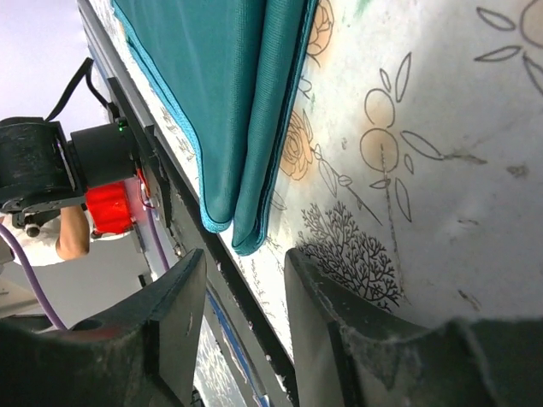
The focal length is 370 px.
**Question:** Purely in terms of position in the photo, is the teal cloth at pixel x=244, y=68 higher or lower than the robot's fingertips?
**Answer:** higher

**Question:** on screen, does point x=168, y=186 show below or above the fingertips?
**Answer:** above

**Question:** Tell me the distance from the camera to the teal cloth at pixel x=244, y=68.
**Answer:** 112mm

